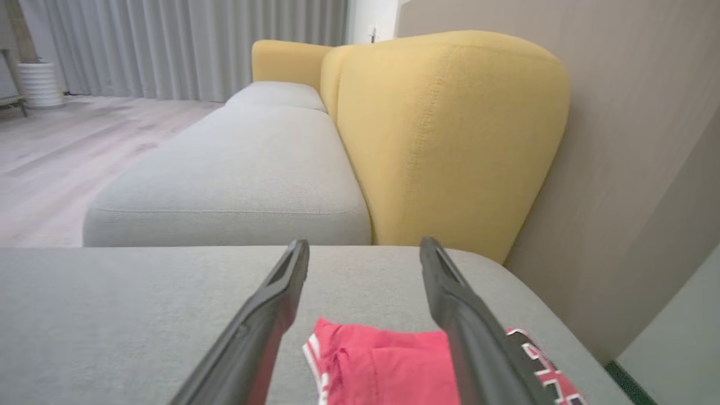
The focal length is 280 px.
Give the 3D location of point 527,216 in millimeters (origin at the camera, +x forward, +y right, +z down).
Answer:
(605, 368, -20)

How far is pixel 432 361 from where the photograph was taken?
201 millimetres

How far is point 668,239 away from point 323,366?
0.572m

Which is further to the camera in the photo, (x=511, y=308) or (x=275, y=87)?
(x=275, y=87)

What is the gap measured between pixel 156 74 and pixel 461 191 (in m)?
3.801

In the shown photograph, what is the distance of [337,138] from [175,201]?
0.639 m

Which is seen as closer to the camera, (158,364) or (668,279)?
(158,364)

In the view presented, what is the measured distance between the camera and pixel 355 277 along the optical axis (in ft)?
1.124

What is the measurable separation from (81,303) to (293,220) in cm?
33.1

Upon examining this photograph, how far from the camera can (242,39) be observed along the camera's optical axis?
2.958 m

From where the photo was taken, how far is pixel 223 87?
314.9 cm

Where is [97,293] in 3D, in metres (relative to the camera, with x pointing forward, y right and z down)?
(0.268, -0.263, 0.068)

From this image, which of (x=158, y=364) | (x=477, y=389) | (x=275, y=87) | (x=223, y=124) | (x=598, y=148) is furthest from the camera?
(x=275, y=87)

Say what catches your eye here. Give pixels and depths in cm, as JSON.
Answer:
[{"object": "yellow backrest", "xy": [445, 135], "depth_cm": 45.4}, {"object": "beige wall", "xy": [647, 140], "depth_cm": 38.7}]

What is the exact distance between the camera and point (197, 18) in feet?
9.126

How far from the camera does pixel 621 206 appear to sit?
1.397 feet

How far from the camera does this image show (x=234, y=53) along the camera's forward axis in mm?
3006

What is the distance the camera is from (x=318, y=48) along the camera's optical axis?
240.7 cm
